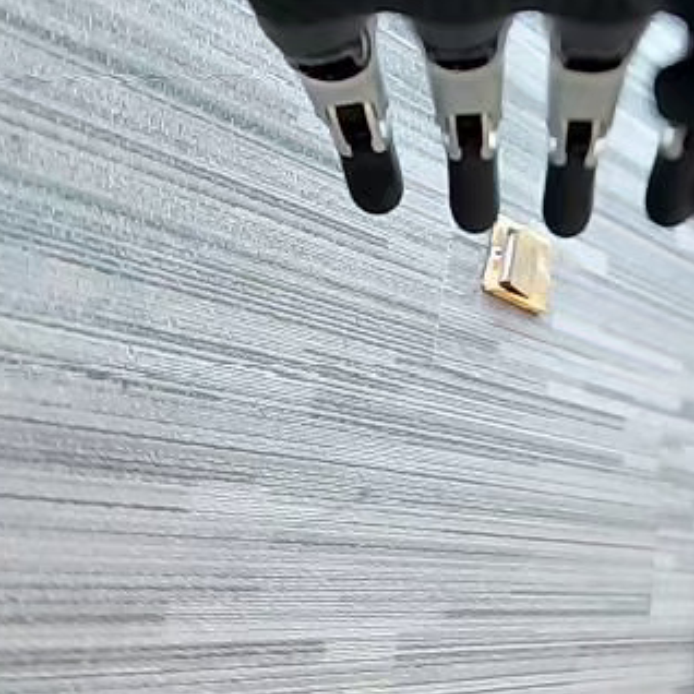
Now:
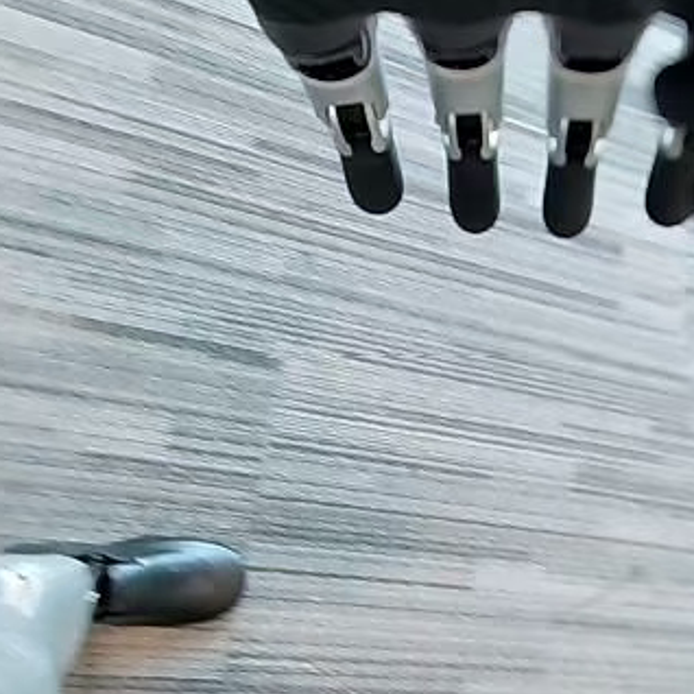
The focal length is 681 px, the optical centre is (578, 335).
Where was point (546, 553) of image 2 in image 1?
[272, 476]
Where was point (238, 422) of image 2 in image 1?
out of view
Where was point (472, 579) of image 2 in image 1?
[187, 500]
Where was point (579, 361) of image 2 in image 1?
[326, 288]
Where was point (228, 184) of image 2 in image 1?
out of view
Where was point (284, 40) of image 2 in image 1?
on the gripper
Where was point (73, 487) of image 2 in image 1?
out of view
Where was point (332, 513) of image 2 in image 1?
[14, 428]
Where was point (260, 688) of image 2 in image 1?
out of view
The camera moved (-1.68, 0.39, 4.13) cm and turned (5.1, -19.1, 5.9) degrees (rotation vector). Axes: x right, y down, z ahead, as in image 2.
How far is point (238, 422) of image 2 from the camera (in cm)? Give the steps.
In image 1: out of view, so can't triangulate
Estimated depth: about 59.3 cm
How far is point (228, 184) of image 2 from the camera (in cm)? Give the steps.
In image 1: out of view, so can't triangulate
Estimated depth: about 61.9 cm
